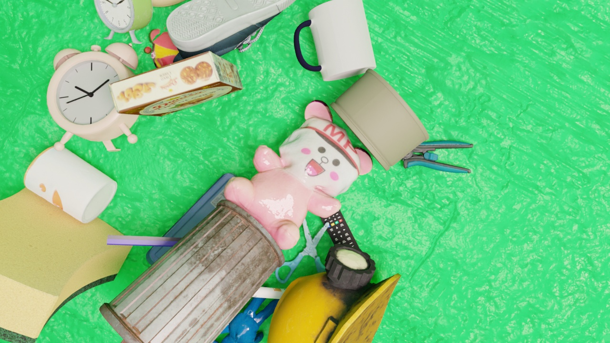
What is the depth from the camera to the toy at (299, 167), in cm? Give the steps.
Edges: (227, 200), (330, 110)
Actual size across the view ~ 19.5 cm
Apparent size = sqrt((330 - 227)**2 + (200 - 110)**2) = 137 px
Focal length ~ 440 px
Distance = focal length * actual size / apparent size = 440 * 19.5 / 137 = 62.6 cm
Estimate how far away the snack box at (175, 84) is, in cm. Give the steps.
Edges: (114, 106), (236, 67)
Actual size across the view ~ 18.2 cm
Apparent size = sqrt((236 - 114)**2 + (106 - 67)**2) = 128 px
Distance = focal length * actual size / apparent size = 440 * 18.2 / 128 = 62.6 cm
